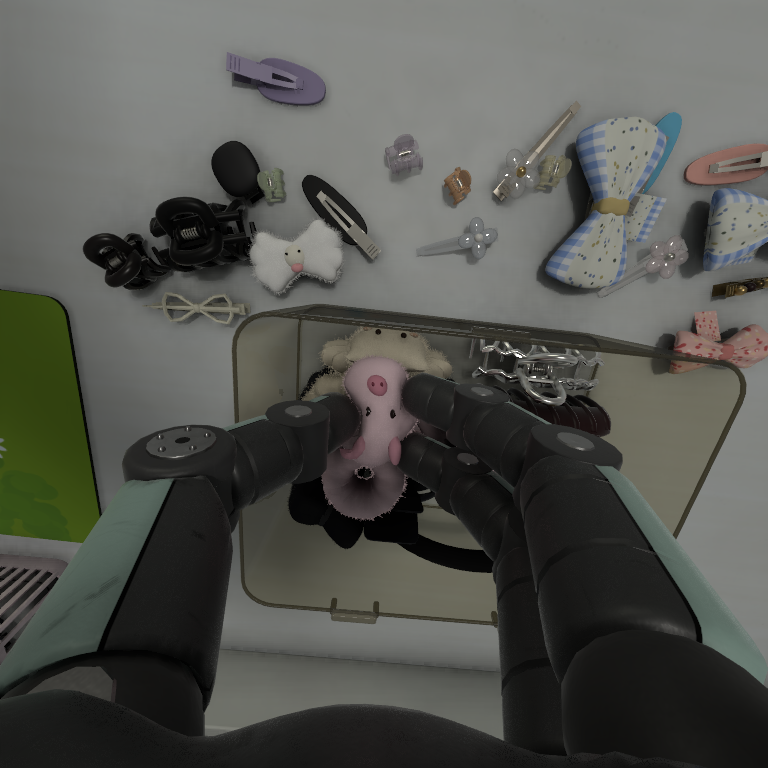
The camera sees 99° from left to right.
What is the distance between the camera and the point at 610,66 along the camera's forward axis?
0.572ft

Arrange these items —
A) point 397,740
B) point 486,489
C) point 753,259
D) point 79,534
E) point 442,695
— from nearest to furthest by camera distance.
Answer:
point 397,740 → point 486,489 → point 753,259 → point 79,534 → point 442,695

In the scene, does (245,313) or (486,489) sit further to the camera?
(245,313)

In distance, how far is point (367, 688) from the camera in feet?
0.982

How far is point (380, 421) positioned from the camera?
142mm

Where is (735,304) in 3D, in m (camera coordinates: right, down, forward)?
(0.231, -0.052, 0.213)

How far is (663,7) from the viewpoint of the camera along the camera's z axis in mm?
167

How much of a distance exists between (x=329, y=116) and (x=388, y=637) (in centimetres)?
41.6

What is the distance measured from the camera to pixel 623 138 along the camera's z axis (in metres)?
0.167

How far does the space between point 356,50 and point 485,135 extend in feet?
0.269

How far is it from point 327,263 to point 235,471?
0.129 meters

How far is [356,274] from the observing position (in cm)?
20.8

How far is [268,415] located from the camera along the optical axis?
0.389ft

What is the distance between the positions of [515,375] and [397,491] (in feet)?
0.326

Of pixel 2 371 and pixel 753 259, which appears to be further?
pixel 2 371

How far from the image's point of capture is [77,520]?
267mm

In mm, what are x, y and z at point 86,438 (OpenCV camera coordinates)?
(-224, 41, 243)

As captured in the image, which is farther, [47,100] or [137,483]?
[47,100]

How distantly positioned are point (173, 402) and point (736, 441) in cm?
42.1

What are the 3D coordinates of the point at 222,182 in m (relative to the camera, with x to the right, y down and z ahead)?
(-0.090, -0.113, 0.181)

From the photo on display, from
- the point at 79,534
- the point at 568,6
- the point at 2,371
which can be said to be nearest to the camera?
the point at 568,6

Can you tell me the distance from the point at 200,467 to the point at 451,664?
1.217 ft

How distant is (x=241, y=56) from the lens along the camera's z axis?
0.174 metres
